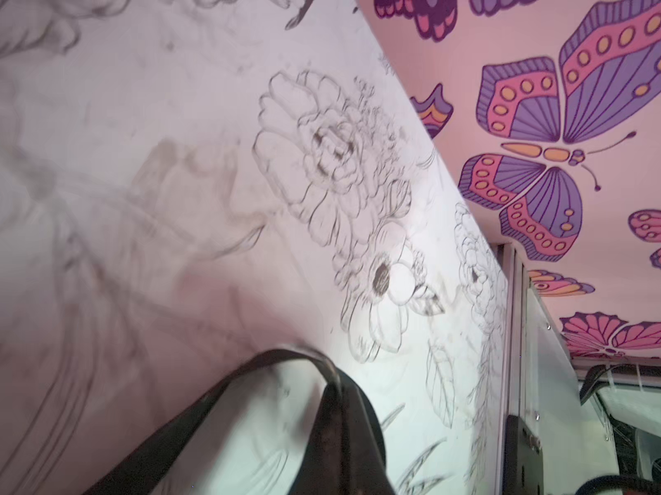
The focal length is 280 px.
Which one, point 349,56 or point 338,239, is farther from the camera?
point 349,56

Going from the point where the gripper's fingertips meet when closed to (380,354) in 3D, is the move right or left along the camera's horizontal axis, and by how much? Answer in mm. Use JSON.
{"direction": "right", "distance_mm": 28}

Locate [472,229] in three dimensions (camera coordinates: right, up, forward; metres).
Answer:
(0.159, 0.019, 0.304)

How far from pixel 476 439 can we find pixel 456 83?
12.51 inches

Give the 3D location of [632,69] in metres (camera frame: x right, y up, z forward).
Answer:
(0.256, 0.141, 0.223)

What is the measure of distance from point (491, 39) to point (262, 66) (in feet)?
0.764

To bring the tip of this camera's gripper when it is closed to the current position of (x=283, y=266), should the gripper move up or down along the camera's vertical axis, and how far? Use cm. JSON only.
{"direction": "up", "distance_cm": 4.0}

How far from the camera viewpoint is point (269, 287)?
129 mm

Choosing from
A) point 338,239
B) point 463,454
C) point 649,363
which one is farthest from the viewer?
point 649,363

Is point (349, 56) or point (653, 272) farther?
point (653, 272)

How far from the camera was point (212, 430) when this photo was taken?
10.4 centimetres

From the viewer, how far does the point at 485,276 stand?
304 mm

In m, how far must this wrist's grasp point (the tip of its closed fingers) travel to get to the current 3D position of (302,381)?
0.040

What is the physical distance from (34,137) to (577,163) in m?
0.410

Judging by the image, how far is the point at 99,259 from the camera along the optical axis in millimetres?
92

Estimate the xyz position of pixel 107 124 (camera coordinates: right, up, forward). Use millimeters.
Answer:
(-78, 41, 100)

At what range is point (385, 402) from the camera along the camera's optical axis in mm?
164

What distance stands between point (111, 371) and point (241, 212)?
0.068m

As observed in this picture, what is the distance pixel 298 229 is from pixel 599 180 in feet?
1.128

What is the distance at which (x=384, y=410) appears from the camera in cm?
16.2

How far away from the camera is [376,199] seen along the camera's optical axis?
196mm

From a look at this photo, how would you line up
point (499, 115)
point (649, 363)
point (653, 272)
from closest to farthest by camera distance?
1. point (499, 115)
2. point (653, 272)
3. point (649, 363)

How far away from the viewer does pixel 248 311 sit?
0.395 ft

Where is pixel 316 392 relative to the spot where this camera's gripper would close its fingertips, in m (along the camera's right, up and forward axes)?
(-0.009, -0.016, 0.040)

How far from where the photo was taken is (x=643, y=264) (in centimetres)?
32.4

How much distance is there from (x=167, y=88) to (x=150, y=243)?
6.2 cm

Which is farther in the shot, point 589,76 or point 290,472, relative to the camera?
point 589,76
